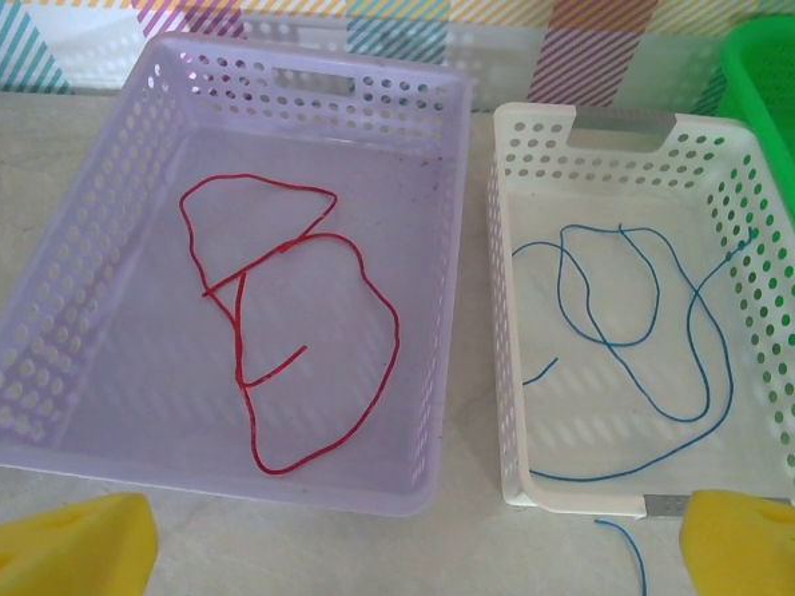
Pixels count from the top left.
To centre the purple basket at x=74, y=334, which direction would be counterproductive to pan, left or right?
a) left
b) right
b) right
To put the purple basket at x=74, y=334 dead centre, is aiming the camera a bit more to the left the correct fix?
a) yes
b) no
a) yes
